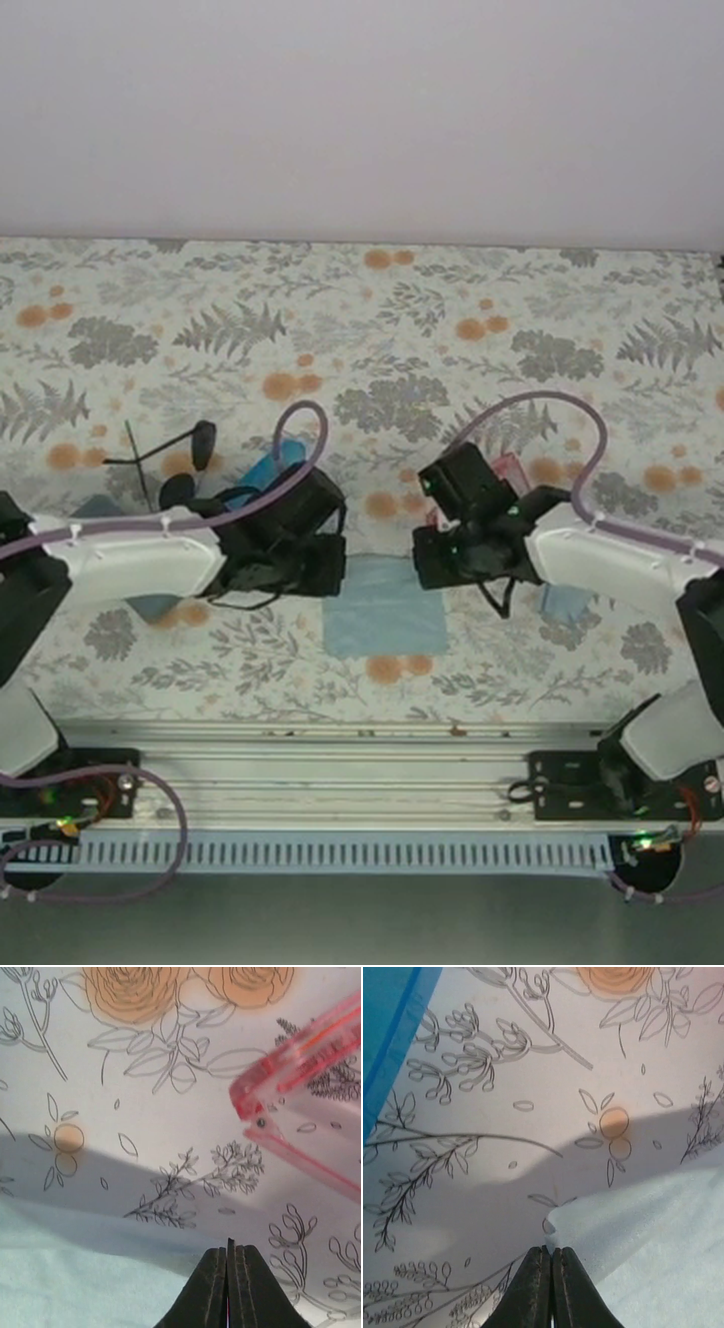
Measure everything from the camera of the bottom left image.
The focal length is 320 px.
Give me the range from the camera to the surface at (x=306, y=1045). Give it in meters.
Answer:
Close to 0.096 m.
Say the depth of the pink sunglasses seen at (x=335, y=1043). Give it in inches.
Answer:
About 3.7 in.
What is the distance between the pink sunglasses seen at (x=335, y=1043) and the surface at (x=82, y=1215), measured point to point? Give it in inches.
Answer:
Around 4.3 in.
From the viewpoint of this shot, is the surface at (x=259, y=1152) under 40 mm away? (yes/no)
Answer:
No
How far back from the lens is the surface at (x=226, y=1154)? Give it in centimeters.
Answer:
Around 10.8 cm.
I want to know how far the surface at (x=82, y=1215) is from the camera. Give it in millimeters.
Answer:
129 mm.
